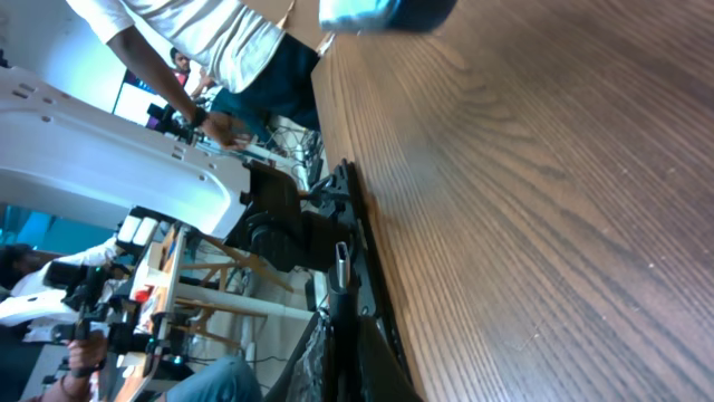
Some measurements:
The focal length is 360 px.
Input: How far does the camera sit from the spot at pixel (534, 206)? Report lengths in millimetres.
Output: 281 millimetres.
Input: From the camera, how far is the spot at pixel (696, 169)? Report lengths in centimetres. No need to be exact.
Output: 21 centimetres.
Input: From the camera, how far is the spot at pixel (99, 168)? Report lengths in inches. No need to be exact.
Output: 11 inches.
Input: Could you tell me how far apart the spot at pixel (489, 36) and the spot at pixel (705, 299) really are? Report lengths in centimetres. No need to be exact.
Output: 31 centimetres.
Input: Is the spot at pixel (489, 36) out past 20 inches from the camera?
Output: No.
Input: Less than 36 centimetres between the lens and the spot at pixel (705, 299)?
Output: Yes.
